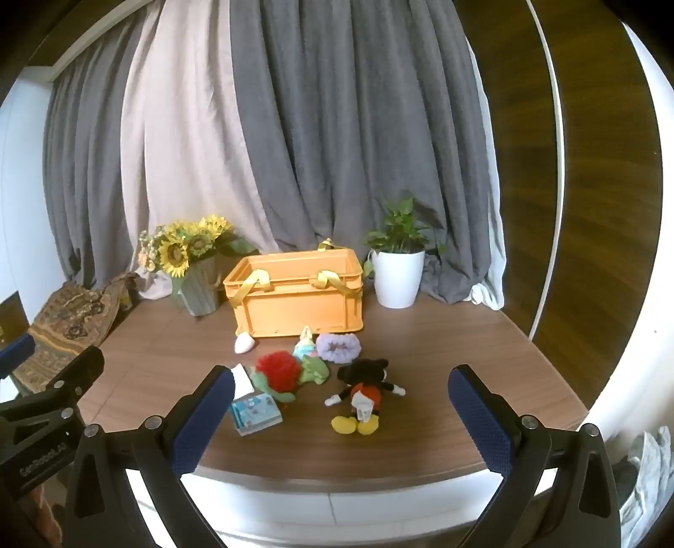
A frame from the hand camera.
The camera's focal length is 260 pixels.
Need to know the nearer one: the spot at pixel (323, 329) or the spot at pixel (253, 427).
The spot at pixel (253, 427)
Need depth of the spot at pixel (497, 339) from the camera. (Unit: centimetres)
51.0 centimetres
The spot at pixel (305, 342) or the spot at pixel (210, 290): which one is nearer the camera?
The spot at pixel (305, 342)
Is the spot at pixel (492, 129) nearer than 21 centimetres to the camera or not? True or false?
False
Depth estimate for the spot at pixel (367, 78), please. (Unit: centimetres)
54.9 centimetres
